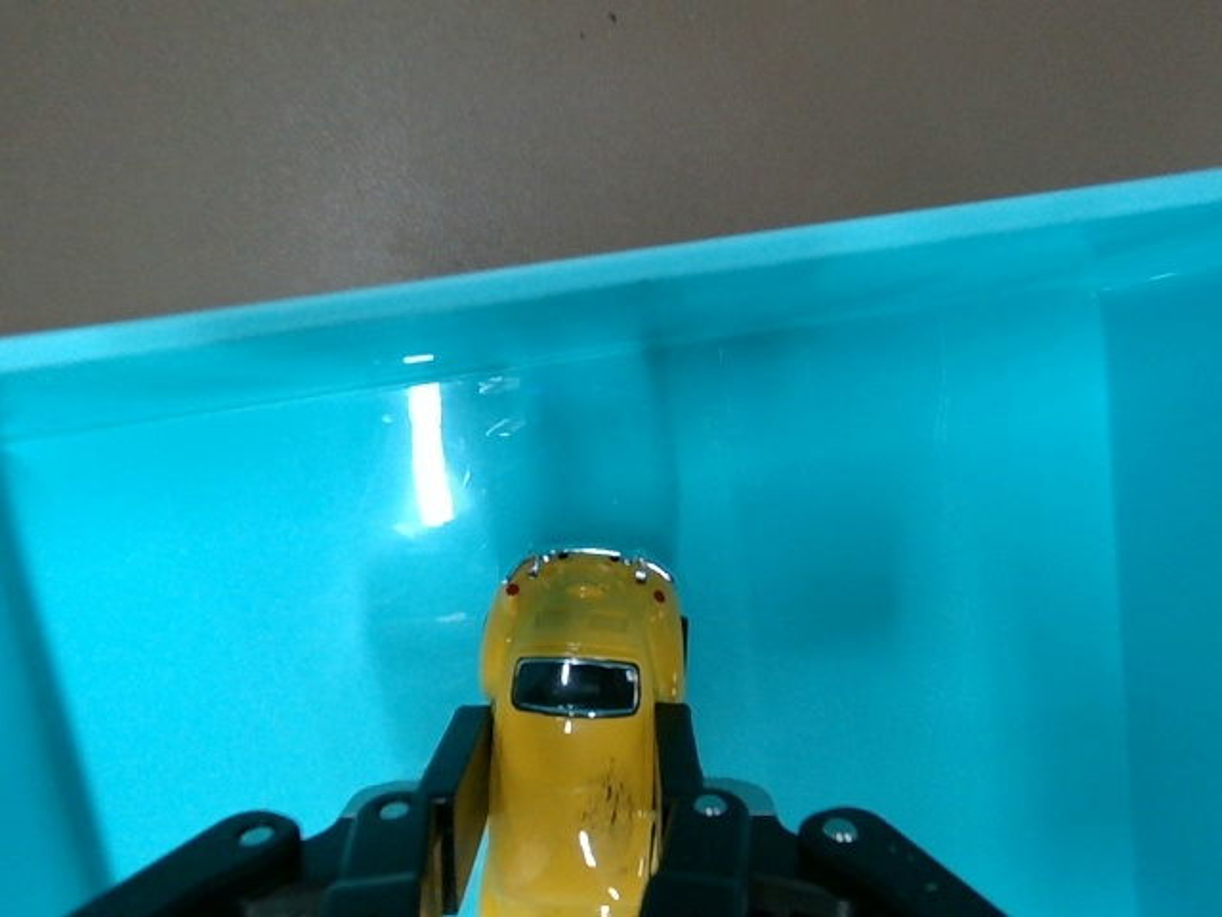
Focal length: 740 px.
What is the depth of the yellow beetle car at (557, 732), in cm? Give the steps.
Real size ≈ 3.4 cm
Endpoints: (491, 732), (657, 733)
Size in the image = √((657 - 491)² + (733 - 732)²) = 166 px
Depth = focal length × real size / size in the image = 740 × 3.4 / 166 = 15.2 cm
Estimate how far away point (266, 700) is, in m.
0.198
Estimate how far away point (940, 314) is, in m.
0.195
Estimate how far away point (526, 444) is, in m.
0.191
